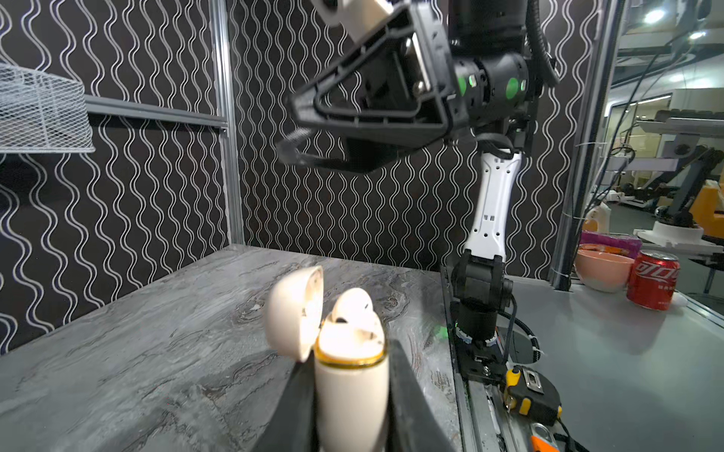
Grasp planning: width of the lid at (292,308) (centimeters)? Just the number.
1.9
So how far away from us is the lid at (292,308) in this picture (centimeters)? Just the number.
7.7
